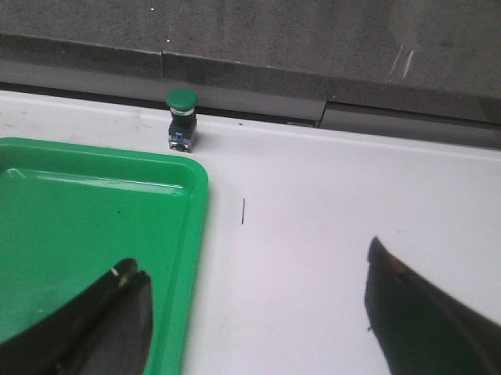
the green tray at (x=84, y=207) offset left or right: left: 7.4 in
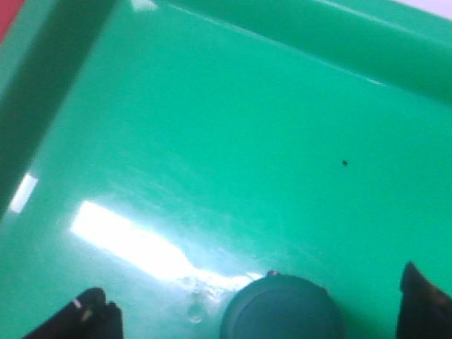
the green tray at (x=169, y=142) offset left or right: left: 1.8 in
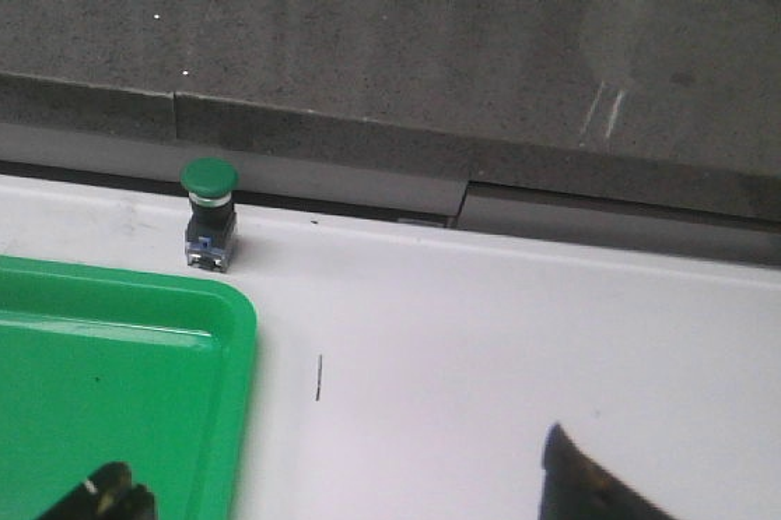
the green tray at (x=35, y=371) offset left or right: left: 7.4 in
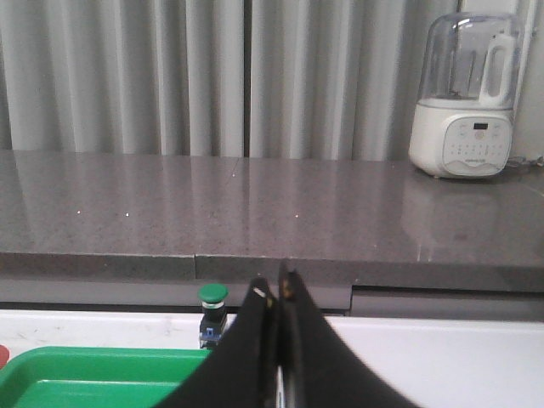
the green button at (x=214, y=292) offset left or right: left: 3.0 in
